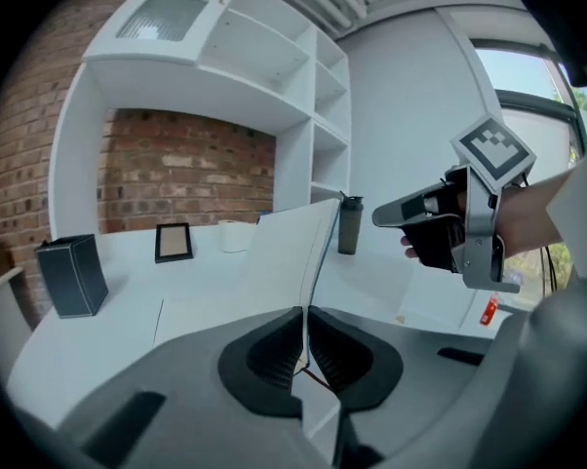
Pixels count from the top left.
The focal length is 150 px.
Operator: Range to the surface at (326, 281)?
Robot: 0.334 m
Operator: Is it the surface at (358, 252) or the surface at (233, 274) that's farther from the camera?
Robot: The surface at (358, 252)
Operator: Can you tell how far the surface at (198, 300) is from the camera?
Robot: 0.220 m
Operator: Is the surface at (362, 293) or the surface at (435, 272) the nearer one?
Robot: The surface at (362, 293)
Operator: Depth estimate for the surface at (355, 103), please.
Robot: 0.836 m
